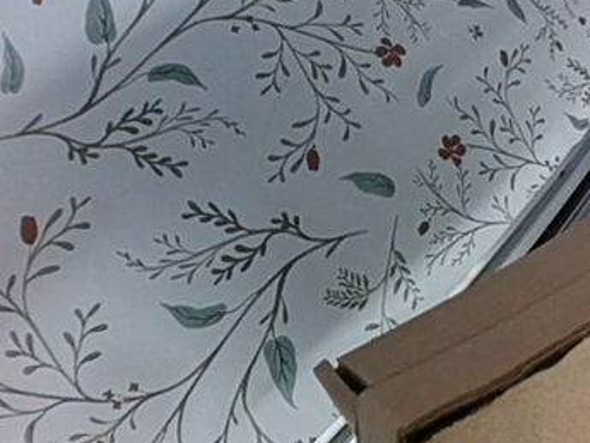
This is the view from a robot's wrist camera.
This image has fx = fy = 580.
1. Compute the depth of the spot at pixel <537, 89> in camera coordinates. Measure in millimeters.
347 mm.
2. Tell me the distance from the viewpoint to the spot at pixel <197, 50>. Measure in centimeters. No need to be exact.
26 cm.
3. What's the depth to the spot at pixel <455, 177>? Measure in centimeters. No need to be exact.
31 cm.
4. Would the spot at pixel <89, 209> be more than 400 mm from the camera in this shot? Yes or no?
No.
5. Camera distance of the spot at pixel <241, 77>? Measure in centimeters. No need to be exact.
27 cm.
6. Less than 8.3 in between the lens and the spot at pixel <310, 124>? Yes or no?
No.
